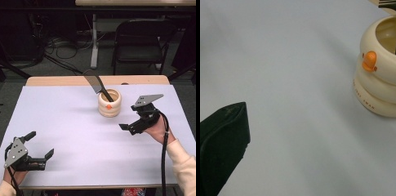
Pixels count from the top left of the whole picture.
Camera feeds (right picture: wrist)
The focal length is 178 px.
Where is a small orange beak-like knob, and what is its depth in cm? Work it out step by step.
Position in the image: (369, 60)
Edge pixels: (369, 51), (369, 71)
Apparent span = 71 - 51 = 20 px
True span: about 2.0 cm
Distance = focal length * true span / apparent span = 178 * 2.0 / 20 = 17.8 cm
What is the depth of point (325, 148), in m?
0.224
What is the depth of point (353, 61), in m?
0.308
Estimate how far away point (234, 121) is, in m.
0.072
